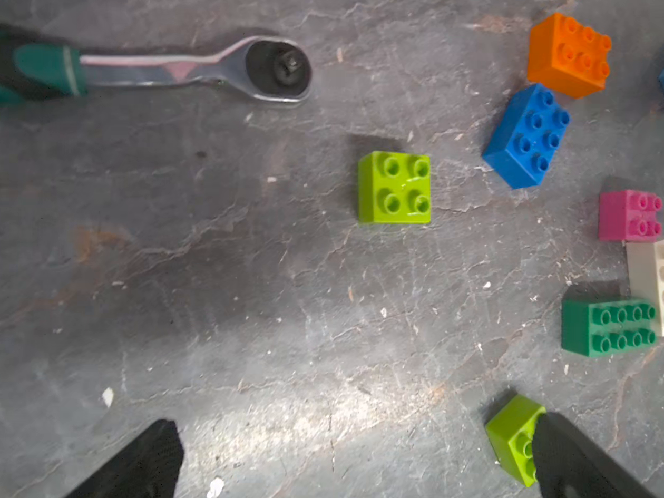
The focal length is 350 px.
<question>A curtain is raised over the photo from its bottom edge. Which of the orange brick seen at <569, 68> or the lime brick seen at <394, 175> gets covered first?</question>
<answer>the lime brick</answer>
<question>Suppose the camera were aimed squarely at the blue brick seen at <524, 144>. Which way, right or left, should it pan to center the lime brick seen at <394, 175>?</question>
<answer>left</answer>
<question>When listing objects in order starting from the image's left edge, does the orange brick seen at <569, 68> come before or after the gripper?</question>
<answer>after</answer>
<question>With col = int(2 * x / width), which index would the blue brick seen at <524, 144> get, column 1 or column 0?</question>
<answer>column 1</answer>
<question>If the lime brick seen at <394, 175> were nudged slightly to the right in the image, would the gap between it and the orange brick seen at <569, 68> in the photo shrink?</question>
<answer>yes</answer>
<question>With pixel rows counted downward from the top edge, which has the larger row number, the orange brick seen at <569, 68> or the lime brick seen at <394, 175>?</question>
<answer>the lime brick</answer>
